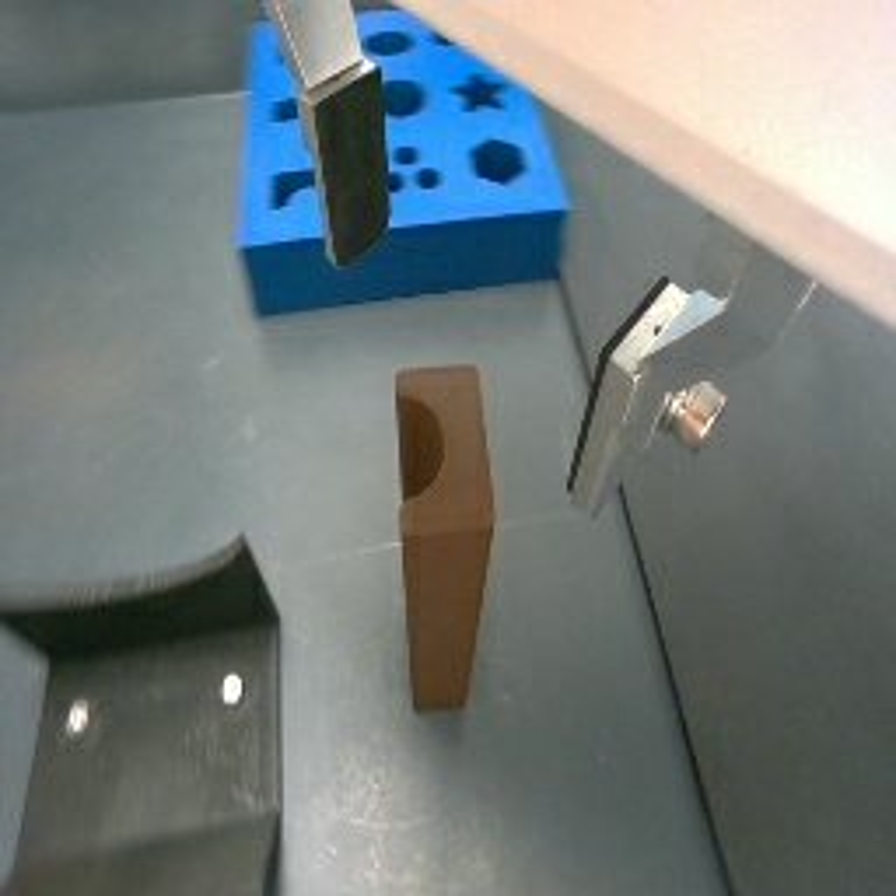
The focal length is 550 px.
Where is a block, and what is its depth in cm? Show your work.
Position in the image: (446, 477)
Edge pixels: (404, 539), (491, 537)
Apparent span = sqrt((491 - 404)^2 + (539 - 537)^2) = 87 px
Physical span ≈ 2.7 cm
Distance from the camera = focal length * physical span / apparent span = 550 * 2.7 / 87 = 17.1 cm
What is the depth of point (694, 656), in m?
0.280
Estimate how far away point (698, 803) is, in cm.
26.7
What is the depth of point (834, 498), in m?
0.248
